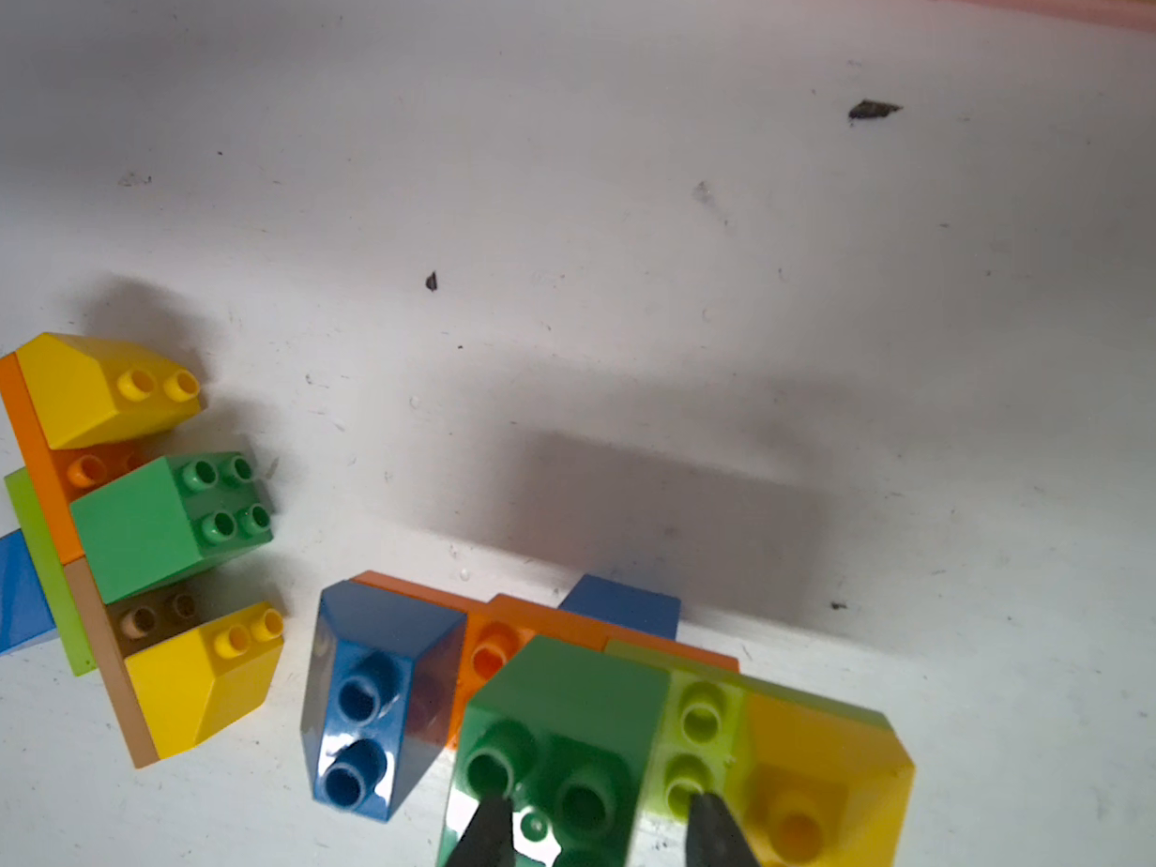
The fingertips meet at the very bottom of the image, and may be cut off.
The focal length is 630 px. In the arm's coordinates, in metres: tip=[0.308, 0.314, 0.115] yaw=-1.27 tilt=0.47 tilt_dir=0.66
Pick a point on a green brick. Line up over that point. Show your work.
Green brick: at (569, 737)
Where the gripper would land: (596, 825)
Offset right in the image ~ -0.005 m
Offset up in the image ~ 0.012 m
Image right, in the arm's axes = (cos(yaw), sin(yaw)) = (cos(-1.27), sin(-1.27)) = (0.296, -0.955)
Image up, in the arm's axes = (-sin(yaw), cos(yaw)) = (0.955, 0.296)
Move = offset right * image right + offset up * image up = -0.005 * (0.296, -0.955) + 0.012 * (0.955, 0.296) = (0.010, 0.008) m
New position = tip + move = (0.308, 0.314) + (0.010, 0.008) = (0.318, 0.322) m
Distance to move = sqrt(0.010**2 + 0.008**2) = 0.013 m
Already lined up (within 0.02 m)? 0.013 < 0.02, so yes
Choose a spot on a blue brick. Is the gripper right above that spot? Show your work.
Blue brick: at (373, 689)
Where the gripper would land: (596, 825)
Offset right in the image ~ -0.045 m
Offset up in the image ~ 0.011 m
Image right, in the arm's axes = (cos(yaw), sin(yaw)) = (cos(-1.27), sin(-1.27)) = (0.296, -0.955)
Image up, in the arm's axes = (-sin(yaw), cos(yaw)) = (0.955, 0.296)
Move = offset right * image right + offset up * image up = -0.045 * (0.296, -0.955) + 0.011 * (0.955, 0.296) = (-0.003, 0.046) m
New position = tip + move = (0.308, 0.314) + (-0.003, 0.046) = (0.305, 0.360) m
Distance to move = sqrt((-0.003)**2 + 0.046**2) = 0.046 m
Lined up (within 0.02 m)? 0.046 >= 0.02, so no
